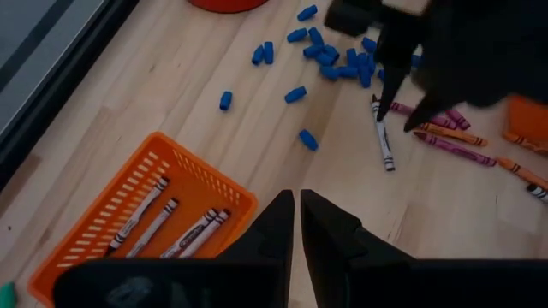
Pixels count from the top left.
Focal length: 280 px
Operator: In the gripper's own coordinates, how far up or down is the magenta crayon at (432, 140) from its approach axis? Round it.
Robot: down: 3 cm
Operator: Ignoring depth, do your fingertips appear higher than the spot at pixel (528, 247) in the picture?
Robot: yes
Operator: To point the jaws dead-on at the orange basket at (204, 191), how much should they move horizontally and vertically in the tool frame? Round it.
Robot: left: 8 cm / down: 7 cm
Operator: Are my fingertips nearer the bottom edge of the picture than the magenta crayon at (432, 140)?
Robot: yes
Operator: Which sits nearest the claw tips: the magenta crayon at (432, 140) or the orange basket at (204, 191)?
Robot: the orange basket
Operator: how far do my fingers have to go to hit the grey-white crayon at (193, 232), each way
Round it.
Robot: left: 9 cm / down: 10 cm / forward: 13 cm
